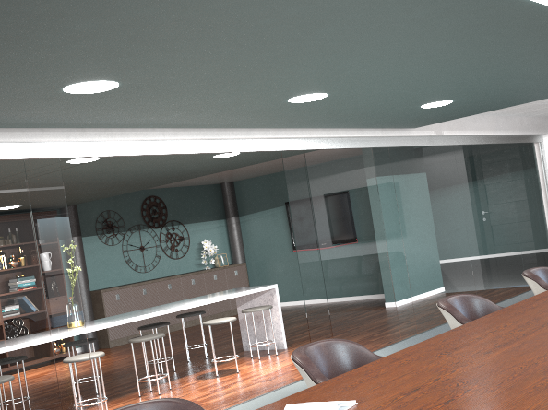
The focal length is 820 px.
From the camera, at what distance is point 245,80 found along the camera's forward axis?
418 cm

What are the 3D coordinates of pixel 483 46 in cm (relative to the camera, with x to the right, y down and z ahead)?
(108, -82, 416)

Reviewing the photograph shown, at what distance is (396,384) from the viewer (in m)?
2.59

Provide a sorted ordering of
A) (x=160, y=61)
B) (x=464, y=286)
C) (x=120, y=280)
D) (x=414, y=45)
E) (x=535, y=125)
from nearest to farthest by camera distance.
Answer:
(x=160, y=61)
(x=414, y=45)
(x=464, y=286)
(x=535, y=125)
(x=120, y=280)

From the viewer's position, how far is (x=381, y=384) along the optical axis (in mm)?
2626

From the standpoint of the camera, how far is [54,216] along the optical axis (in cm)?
489

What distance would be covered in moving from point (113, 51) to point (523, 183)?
24.8ft

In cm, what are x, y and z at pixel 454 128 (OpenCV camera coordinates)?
(189, -80, 848)

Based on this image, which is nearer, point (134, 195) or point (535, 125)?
point (535, 125)

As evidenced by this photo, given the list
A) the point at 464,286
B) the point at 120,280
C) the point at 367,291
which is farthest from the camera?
the point at 120,280

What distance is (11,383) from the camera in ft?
14.9

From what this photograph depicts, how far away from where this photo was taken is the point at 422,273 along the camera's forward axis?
25.6ft

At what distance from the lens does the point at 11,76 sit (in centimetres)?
340

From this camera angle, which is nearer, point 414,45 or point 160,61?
point 160,61

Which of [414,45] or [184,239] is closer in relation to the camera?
[414,45]

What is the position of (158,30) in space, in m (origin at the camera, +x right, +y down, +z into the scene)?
(-0.41, -0.63, 3.01)

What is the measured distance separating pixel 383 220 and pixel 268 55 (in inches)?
156

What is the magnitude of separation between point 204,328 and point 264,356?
152 inches

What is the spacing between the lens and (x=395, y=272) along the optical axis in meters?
7.45

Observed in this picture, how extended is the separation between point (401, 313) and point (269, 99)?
3.27 meters

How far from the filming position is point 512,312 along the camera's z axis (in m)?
3.74

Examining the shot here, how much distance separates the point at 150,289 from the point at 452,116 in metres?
6.43

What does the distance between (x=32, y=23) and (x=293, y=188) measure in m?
3.97
